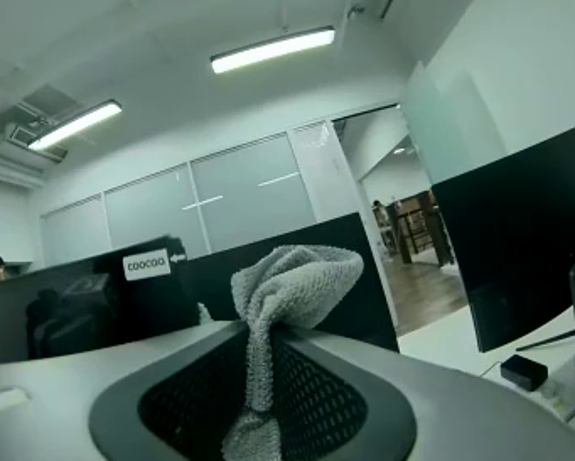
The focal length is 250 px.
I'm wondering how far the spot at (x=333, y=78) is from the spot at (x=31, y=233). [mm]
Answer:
Around 4534 mm.
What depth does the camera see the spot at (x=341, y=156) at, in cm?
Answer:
About 266.1 cm.
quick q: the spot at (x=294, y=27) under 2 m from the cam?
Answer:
nope
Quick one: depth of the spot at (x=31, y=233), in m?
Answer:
2.559 m from the camera.
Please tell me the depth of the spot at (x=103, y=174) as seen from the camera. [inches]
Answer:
Roughly 103.3 in.
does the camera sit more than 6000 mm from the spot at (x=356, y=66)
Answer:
nope
